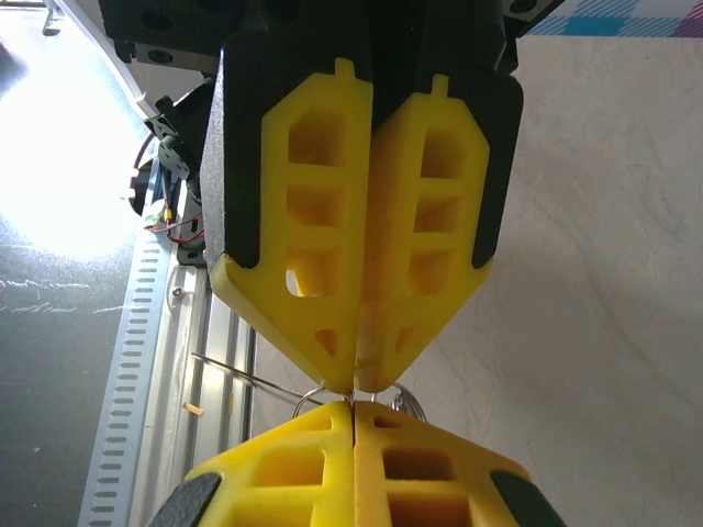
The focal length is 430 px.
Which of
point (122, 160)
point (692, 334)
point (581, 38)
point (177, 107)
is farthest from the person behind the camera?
point (581, 38)

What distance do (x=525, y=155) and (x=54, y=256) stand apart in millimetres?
545

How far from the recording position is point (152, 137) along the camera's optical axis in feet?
1.617

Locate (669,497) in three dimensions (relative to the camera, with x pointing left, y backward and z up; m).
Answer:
(-0.286, -0.379, -0.206)

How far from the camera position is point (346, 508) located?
56mm

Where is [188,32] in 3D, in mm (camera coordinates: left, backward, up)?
(34, -93, 51)

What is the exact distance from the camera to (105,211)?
1.569 ft

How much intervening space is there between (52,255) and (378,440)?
0.497m

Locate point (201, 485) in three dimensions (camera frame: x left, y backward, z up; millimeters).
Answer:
(21, -61, -32)

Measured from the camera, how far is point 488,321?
0.439m

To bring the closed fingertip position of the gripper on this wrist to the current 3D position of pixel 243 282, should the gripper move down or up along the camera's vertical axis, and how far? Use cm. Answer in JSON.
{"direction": "up", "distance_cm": 3.2}

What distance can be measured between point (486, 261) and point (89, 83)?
0.625 metres

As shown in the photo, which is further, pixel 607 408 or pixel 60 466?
pixel 607 408

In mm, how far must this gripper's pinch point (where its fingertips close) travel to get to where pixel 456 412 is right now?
342

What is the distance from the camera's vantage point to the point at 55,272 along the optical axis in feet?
1.460

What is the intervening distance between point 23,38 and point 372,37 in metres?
0.699

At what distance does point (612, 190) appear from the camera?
50.5 cm

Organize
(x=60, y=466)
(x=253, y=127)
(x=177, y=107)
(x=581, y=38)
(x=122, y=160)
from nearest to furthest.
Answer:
1. (x=253, y=127)
2. (x=177, y=107)
3. (x=60, y=466)
4. (x=122, y=160)
5. (x=581, y=38)

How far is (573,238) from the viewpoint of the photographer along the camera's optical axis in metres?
0.478

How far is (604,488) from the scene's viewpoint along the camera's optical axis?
15.00 inches

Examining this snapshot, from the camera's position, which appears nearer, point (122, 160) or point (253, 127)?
point (253, 127)

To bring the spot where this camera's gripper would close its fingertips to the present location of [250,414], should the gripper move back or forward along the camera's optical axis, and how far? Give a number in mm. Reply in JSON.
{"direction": "forward", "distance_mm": 307}

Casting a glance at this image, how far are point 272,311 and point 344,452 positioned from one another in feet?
0.090

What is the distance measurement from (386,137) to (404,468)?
6.1 centimetres

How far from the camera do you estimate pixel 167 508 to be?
5.7 cm

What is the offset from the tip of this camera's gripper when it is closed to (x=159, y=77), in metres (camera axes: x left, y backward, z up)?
(0.149, -0.246, 0.183)

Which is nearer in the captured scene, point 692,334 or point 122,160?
point 692,334
